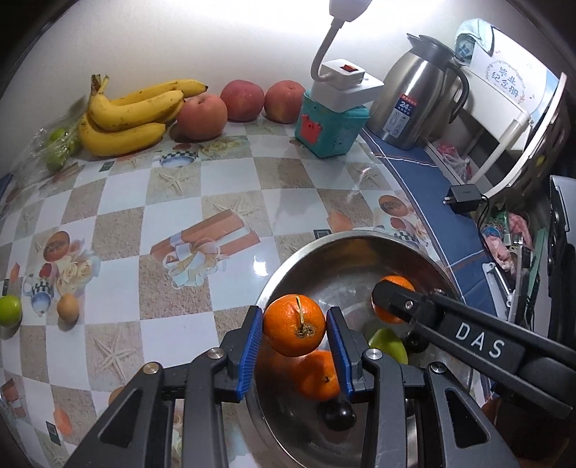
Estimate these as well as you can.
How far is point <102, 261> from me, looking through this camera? Looks like 0.158 m.
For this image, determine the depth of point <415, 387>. Close to 0.061 m.
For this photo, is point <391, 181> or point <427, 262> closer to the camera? Looks like point <427, 262>.
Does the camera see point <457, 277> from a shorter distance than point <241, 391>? no
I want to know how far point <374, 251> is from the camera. Point <374, 251> sits about 0.210 m away.
